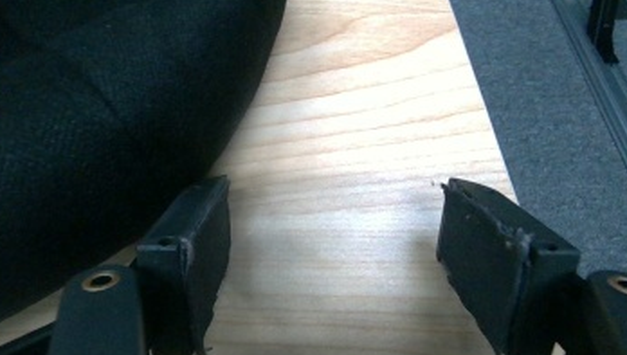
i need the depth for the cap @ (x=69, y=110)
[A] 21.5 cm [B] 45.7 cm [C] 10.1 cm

[C]

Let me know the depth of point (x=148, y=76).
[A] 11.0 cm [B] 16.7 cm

[A]

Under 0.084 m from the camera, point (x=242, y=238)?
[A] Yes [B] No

[B]

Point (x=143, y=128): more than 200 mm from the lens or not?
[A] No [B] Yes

[A]

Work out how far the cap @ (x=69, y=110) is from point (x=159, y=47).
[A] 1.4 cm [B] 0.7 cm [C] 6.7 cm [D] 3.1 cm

[D]

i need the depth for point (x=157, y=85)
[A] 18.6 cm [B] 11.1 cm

[B]

